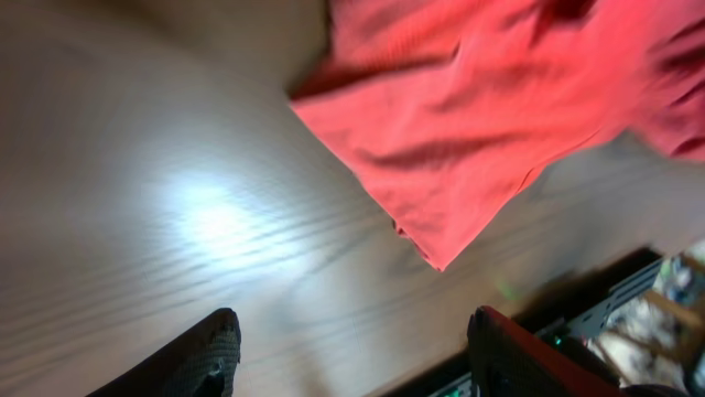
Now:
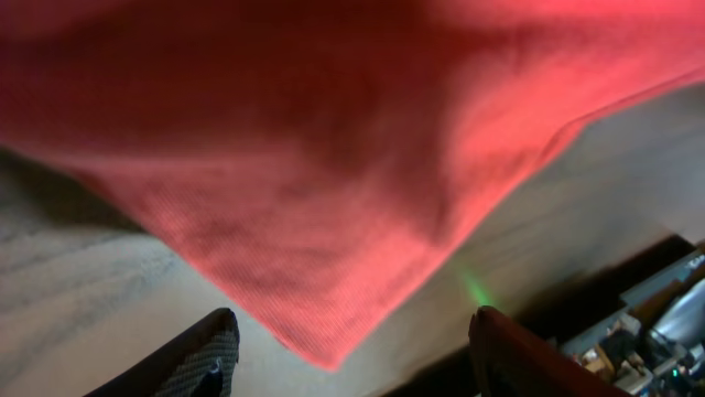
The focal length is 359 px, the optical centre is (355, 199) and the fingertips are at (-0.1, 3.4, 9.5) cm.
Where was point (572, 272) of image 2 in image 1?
[568, 268]
